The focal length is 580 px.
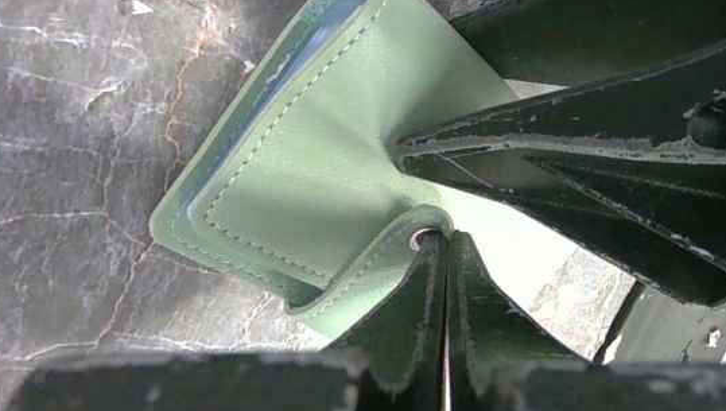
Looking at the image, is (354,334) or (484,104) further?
(484,104)

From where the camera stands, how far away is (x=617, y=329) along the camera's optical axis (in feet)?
0.82

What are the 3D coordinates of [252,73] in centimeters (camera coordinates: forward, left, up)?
(13.2, 2.4, 2.9)

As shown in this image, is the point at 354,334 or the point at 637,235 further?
the point at 637,235

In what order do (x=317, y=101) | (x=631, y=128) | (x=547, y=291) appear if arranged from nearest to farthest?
(x=631, y=128)
(x=317, y=101)
(x=547, y=291)

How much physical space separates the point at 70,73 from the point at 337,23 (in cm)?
5.1

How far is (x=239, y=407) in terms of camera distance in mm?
34

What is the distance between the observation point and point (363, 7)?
0.12 meters

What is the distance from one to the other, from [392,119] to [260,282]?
0.05m

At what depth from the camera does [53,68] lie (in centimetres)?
11.6

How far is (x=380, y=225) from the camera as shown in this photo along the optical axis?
0.14 meters

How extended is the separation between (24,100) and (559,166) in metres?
0.10

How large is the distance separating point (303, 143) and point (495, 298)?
0.177 feet

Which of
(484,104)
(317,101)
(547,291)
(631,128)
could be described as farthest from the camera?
(547,291)

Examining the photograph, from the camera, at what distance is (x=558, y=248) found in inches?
7.51

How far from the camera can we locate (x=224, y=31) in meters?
0.13

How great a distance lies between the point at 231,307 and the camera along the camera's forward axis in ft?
0.50

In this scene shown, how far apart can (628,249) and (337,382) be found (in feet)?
0.36

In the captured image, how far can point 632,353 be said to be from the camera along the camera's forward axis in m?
0.26

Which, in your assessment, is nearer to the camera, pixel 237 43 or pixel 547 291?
pixel 237 43

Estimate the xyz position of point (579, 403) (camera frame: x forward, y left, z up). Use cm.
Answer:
(3.1, -1.2, -1.1)

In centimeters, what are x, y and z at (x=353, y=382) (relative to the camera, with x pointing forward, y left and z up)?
(3.5, 0.0, -1.0)

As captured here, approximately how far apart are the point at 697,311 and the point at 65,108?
284 millimetres
